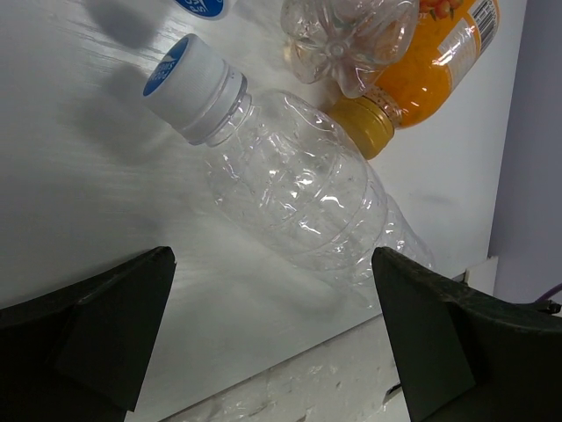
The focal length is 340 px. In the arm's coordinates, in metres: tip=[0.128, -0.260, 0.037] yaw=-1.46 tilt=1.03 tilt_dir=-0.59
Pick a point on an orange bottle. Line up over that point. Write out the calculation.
Orange bottle: at (455, 30)
Going straight down, the gripper lands at: (221, 240)
Gap right in the picture ~ 0.114 m
Gap up in the picture ~ 0.110 m
Picture right, in the arm's axes = (cos(yaw), sin(yaw)) = (cos(-1.46), sin(-1.46)) = (0.111, -0.994)
Picture up, in the arm's axes = (-sin(yaw), cos(yaw)) = (0.994, 0.111)
Move = gap right * picture right + gap up * picture up = 0.114 * (0.111, -0.994) + 0.110 * (0.994, 0.111) = (0.122, -0.101) m
Target = tip + move = (0.128, -0.260) + (0.122, -0.101) = (0.250, -0.361) m
Distance to move = sqrt(0.122**2 + (-0.101)**2) = 0.158 m
Lined up to begin with (within 0.02 m)? 0.158 >= 0.02, so no
